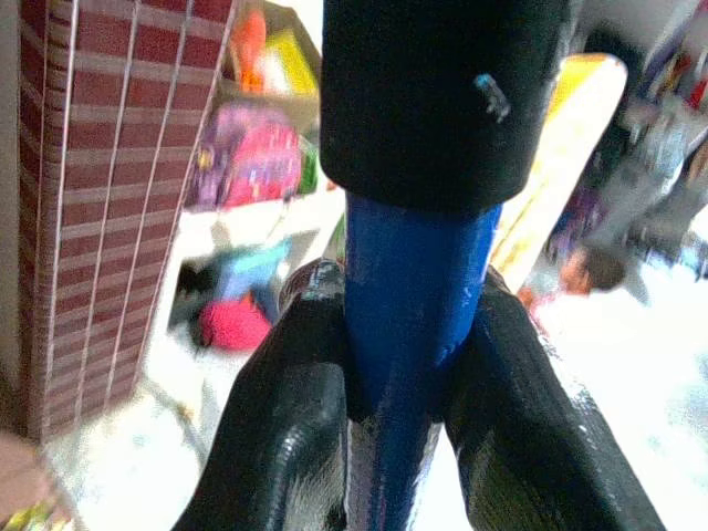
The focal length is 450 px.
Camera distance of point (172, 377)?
The camera is 96.7 centimeters from point (172, 377).
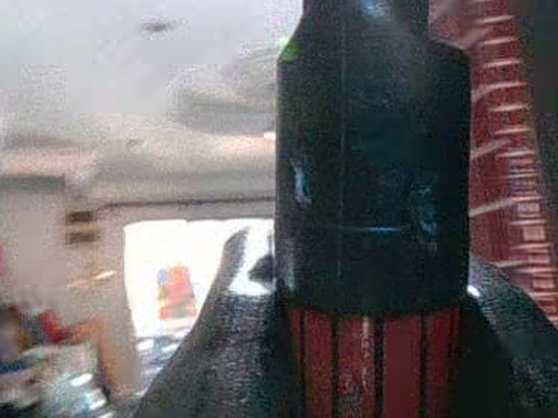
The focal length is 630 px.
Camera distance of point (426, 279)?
The camera is 6.4 centimeters from point (426, 279).
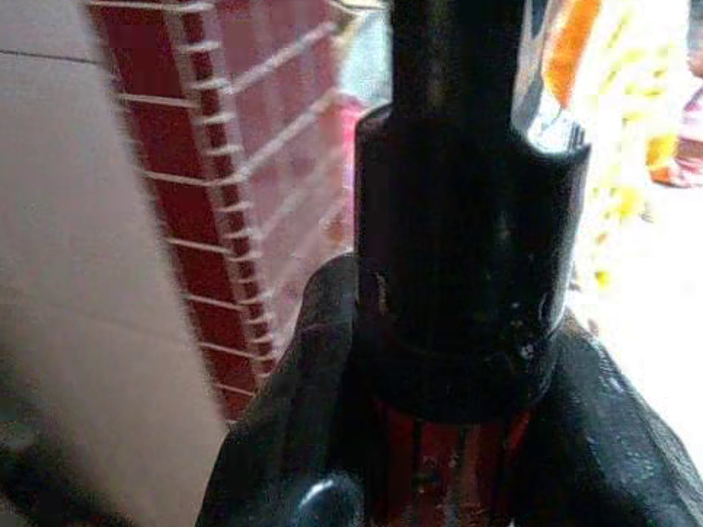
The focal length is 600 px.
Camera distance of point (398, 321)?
The camera is 6.0 centimeters from point (398, 321).
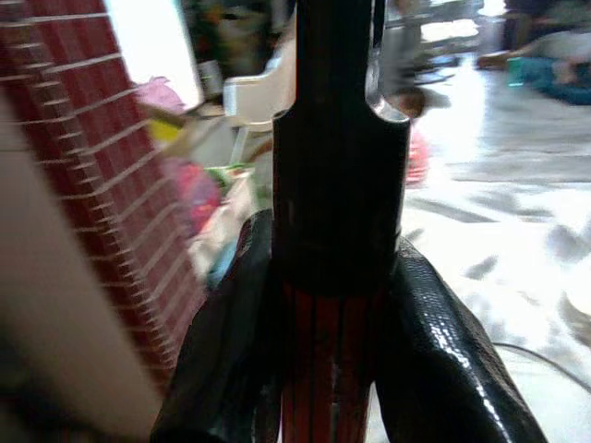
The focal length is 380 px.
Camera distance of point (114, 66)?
The camera is 52.9 centimeters from point (114, 66).
